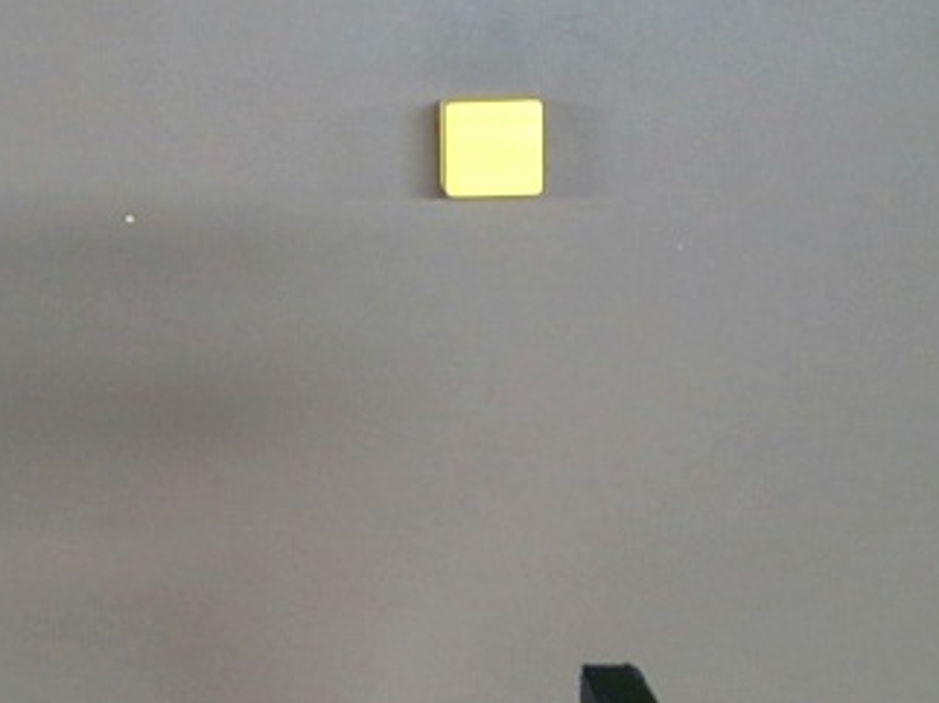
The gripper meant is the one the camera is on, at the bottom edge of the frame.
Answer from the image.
Query: Q: in the tool frame, how should the end effector translate to align with the yellow block at 488,135 (centimetres)?
Result: 9.9cm to the right / 8.4cm up
Query: In the direction the fingers point, how far is the yellow block at 488,135 ahead of the jaws (centimetres)?
Result: 43.1cm
